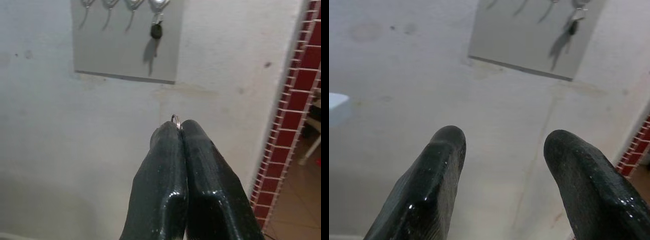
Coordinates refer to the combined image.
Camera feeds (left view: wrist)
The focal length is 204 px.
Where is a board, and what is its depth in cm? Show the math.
Pixel: (125, 45)
Opposite edges: (72, 42), (179, 42)
Apparent span = 179 − 72 = 107 px
True span ≈ 28.3 cm
Distance = focal length × true span / apparent span = 204 × 28.3 / 107 = 54.0 cm
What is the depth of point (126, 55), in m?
0.53
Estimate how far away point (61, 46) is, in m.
0.55
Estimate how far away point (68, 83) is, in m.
0.59
